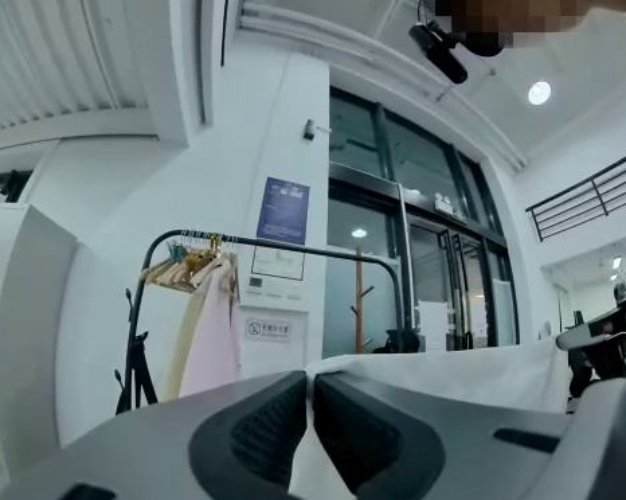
The distance between the lens and pixel column 263, row 175 is 1.34 m.
The picture puts pixel column 438, row 219 at a depth of 2.34 m.
Pixel column 395, row 198 appears at a camera distance of 2.09 m.
Ranking pixel column 152, row 296 and pixel column 347, row 108 by depth, the farther comes out as pixel column 347, row 108.
Pixel column 263, row 175 and pixel column 358, row 207 are 1.09 m apart.
Looking at pixel column 215, row 114 and pixel column 358, row 207, the one further back is pixel column 358, row 207.
Going straight from pixel column 438, row 219 to pixel column 215, row 114 covers 2.62 m.
